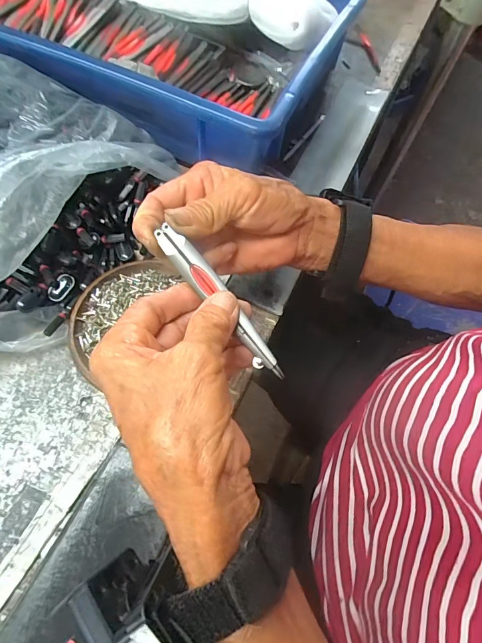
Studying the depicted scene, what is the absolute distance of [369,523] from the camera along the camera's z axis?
0.26 m

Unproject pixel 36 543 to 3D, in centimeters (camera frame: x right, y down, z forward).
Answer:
(-12.4, 13.4, 23.2)

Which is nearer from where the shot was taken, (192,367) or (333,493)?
(192,367)

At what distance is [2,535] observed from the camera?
0.767 ft

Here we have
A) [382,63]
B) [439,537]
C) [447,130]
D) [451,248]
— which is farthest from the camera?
[447,130]

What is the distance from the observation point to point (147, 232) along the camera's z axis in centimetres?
21.8

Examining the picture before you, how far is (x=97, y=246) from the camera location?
1.041 ft

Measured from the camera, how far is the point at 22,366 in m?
0.28

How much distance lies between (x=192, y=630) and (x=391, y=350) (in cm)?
31.2

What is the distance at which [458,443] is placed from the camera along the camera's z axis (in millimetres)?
195

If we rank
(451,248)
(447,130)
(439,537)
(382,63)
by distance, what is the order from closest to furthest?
(439,537), (451,248), (382,63), (447,130)

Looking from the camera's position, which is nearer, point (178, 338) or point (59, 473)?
point (178, 338)

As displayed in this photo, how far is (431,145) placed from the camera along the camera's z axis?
1.38 meters

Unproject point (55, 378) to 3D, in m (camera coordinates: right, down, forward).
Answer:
(-0.136, 0.041, 0.279)

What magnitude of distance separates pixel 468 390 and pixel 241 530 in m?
0.15

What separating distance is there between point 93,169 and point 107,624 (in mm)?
287

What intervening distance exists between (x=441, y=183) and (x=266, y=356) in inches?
56.06

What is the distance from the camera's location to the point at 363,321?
16.25 inches

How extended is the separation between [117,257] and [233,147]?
134 millimetres

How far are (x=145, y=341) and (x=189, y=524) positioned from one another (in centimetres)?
8.0

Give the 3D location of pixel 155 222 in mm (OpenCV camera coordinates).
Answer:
(-50, -58, 224)

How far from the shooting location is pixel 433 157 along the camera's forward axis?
136.1cm
